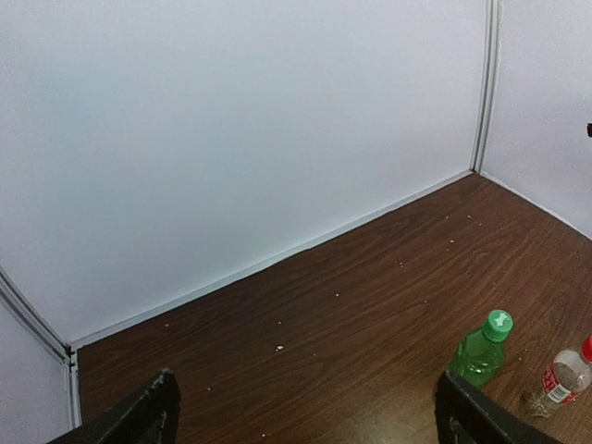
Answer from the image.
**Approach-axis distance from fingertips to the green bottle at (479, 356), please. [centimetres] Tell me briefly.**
Around 14.5 centimetres to go.

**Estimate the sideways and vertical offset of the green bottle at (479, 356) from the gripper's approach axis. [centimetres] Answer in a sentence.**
Move 19.1 centimetres right and 15.8 centimetres down.

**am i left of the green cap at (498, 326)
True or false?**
True.

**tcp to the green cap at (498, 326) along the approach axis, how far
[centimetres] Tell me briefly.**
Around 14.1 centimetres forward.

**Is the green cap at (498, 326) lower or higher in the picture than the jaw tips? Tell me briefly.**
In the picture, the green cap at (498, 326) appears higher than the jaw tips.

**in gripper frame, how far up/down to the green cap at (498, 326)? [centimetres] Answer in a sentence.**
It's 11.0 centimetres down in the gripper's frame.

